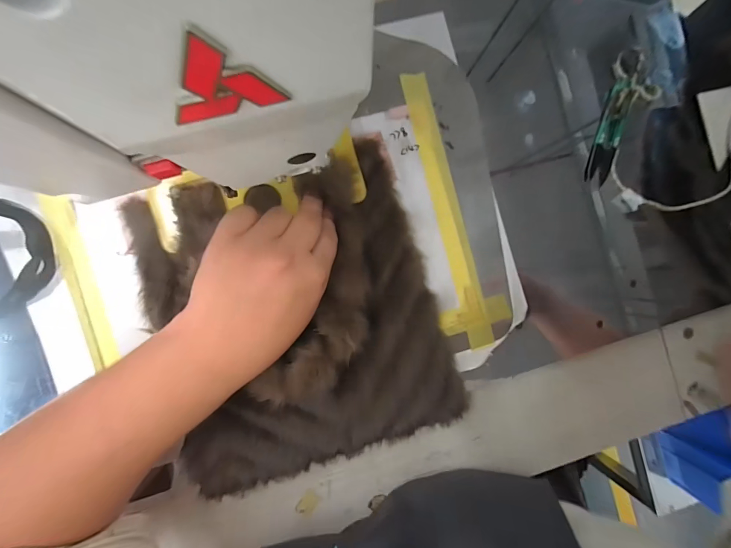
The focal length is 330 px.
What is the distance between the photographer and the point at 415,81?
1.008 ft

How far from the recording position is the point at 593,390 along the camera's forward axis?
0.348 meters

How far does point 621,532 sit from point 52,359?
94.5cm

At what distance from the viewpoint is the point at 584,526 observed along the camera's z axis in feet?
0.806

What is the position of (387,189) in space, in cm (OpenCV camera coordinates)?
(2.1, -7.7, 29.6)

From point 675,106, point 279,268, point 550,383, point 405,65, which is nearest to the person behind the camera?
point 279,268

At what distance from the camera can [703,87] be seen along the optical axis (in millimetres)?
369

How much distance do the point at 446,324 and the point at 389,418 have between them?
101mm

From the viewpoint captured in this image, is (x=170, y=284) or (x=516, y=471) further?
(x=516, y=471)

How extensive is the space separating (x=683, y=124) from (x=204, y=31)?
58.1 cm

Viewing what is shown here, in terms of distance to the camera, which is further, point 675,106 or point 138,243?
point 675,106

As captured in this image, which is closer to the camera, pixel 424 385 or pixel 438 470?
pixel 424 385

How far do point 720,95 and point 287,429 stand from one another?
58.2cm

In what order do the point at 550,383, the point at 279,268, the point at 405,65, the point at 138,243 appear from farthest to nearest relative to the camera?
the point at 550,383 → the point at 405,65 → the point at 138,243 → the point at 279,268

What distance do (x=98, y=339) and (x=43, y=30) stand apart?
294mm

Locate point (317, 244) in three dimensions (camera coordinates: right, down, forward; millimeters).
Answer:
(-35, -22, 244)

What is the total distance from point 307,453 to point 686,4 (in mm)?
647

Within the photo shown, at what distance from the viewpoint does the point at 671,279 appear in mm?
467

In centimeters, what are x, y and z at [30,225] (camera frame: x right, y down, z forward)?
(-28.7, -4.2, 28.1)

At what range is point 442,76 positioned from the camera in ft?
1.023

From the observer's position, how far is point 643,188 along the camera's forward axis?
47.4 centimetres

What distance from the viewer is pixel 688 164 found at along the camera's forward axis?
41.3 cm

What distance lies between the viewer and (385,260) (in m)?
0.292
